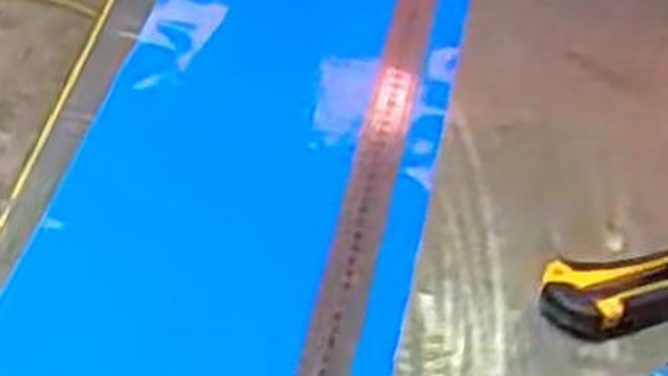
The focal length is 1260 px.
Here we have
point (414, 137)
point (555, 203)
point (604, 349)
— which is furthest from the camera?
point (414, 137)

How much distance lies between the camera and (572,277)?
65.6 centimetres

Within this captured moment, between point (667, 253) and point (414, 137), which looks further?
point (414, 137)

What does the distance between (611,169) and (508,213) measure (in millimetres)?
76

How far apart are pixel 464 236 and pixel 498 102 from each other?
0.394ft

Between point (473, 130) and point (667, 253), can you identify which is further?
point (473, 130)

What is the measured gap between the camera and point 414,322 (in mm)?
645

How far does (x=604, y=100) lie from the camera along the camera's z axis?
792 millimetres

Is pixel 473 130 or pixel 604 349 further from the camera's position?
pixel 473 130

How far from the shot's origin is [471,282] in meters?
0.665

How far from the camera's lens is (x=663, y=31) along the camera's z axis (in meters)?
0.856

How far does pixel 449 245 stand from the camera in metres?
0.682

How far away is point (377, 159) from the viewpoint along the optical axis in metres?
0.768

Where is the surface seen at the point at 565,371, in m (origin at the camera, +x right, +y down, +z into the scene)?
(0.116, 0.092, 0.630)

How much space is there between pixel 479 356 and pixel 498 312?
3.0 centimetres

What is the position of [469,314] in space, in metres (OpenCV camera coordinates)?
(0.070, 0.065, 0.652)

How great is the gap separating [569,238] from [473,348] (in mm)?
100

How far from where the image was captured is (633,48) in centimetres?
83.8

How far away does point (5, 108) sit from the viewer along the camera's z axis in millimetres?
1836

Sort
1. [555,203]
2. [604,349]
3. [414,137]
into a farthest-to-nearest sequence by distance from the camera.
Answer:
[414,137] → [555,203] → [604,349]

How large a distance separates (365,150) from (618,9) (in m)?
0.220

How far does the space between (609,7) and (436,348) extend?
0.343 metres

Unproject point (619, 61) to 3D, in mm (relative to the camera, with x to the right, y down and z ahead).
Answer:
(187, -83, 823)
